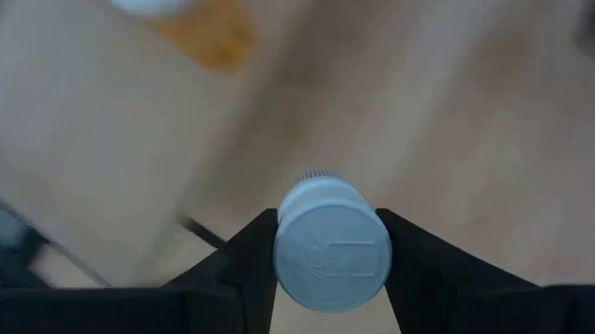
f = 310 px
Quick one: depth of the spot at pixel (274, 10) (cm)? roughly 31.7cm
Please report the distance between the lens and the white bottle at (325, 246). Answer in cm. roughly 8.3cm
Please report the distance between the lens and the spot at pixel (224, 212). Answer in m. roughly 0.309m
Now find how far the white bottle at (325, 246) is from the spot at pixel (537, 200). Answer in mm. roughly 261mm
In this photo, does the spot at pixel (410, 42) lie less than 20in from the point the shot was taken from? yes
